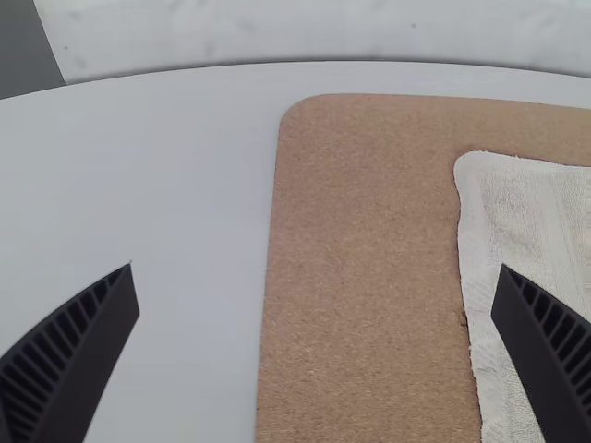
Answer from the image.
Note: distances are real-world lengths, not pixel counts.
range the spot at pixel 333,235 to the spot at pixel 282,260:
3.6 cm
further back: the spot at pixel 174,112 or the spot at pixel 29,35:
the spot at pixel 29,35
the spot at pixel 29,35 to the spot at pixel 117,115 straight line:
45.9 cm
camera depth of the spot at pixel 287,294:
30.2 cm
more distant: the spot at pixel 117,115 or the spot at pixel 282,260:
the spot at pixel 117,115
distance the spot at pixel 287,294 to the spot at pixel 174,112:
18.8 cm
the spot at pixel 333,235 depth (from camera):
32.3 cm
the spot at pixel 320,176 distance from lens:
34.8 cm
